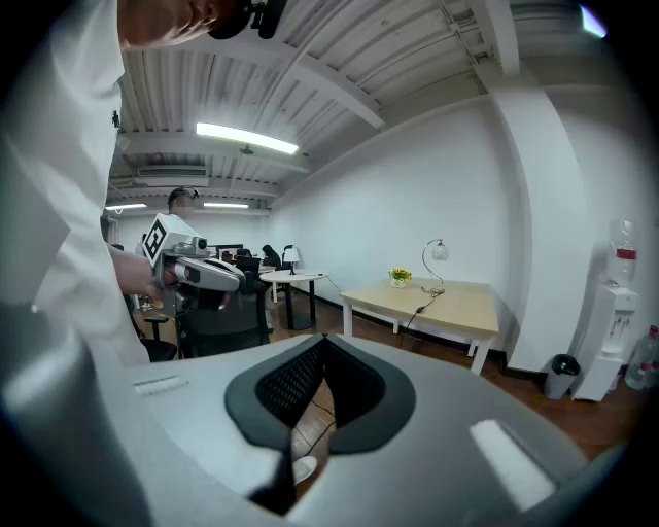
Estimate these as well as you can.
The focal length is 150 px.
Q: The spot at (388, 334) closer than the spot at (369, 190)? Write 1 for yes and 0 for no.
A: 1
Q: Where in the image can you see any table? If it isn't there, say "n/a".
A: (457, 305)
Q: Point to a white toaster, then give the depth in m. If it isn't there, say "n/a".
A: n/a
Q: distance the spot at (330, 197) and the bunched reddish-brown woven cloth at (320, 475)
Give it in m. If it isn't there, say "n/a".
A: n/a
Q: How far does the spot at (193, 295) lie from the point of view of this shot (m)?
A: ~0.21 m
